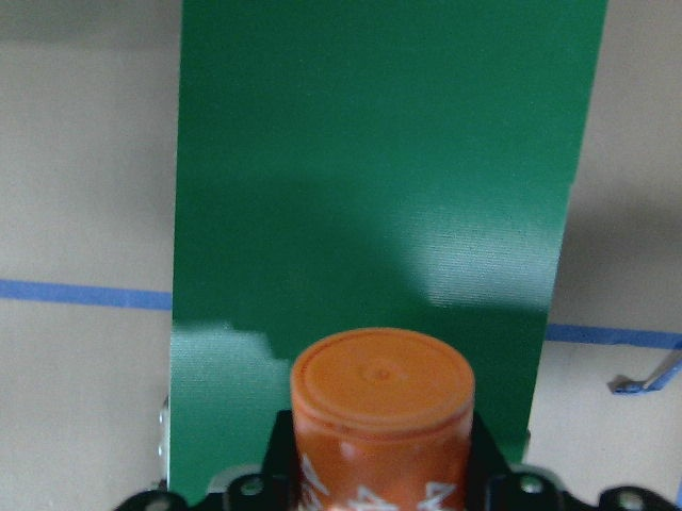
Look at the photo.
**Question:** Fingertips: closer than 9 centimeters to the orange cylinder?
**Answer:** Yes

